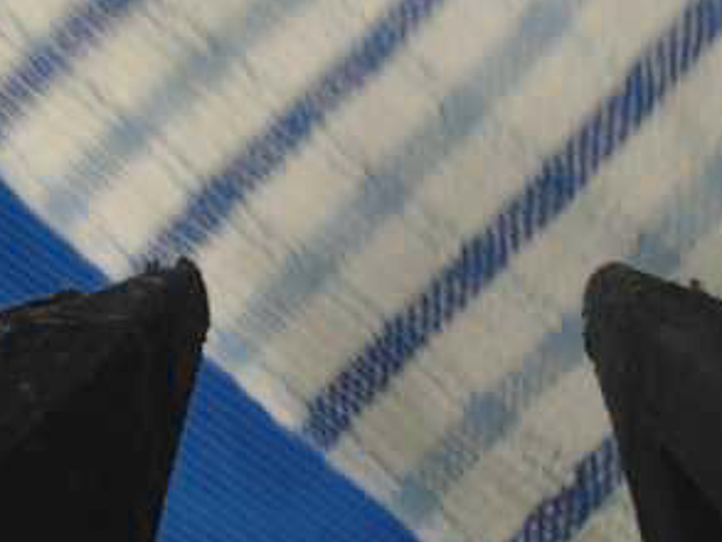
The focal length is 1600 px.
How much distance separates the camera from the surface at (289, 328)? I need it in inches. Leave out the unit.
7.6
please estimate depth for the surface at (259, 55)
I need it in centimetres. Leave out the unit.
19.9
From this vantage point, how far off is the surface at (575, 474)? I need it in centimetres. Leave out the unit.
19.0
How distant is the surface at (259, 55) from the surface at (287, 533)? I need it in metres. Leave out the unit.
0.059
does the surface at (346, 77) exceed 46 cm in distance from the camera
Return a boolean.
False
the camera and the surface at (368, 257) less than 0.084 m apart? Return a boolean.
False
